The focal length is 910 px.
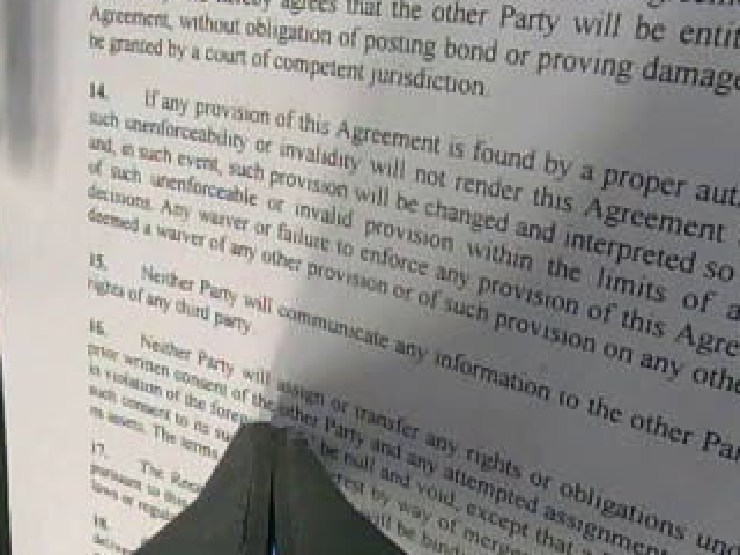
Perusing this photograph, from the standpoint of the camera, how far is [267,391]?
0.154 m

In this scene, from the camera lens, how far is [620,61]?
11.6cm

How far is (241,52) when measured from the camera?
0.144 meters

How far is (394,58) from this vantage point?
0.431 ft

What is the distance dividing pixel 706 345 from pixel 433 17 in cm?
5.6

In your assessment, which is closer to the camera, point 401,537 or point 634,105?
point 634,105

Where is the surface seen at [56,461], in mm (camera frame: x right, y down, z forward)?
(-67, 39, 185)

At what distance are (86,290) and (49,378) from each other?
2.4 cm

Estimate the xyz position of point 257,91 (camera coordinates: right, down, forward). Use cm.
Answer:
(-1.8, -2.9, 14.4)

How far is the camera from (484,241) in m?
0.129

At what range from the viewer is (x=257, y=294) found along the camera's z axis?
0.495ft

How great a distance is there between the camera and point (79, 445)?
0.181 metres

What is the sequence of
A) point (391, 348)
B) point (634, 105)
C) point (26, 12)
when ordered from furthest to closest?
point (26, 12) > point (391, 348) > point (634, 105)

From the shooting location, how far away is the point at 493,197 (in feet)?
0.417

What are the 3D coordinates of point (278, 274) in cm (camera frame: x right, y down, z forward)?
(-1.5, 0.0, 14.8)

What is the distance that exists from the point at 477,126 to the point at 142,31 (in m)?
0.064

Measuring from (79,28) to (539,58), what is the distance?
0.281 ft

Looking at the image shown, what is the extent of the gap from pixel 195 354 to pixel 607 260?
7.5 cm

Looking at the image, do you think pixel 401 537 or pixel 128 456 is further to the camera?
pixel 128 456

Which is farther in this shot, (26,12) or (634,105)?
(26,12)

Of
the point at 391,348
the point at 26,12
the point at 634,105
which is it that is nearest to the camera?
the point at 634,105

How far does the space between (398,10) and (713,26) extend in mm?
41

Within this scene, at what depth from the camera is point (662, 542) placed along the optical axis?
0.403 feet
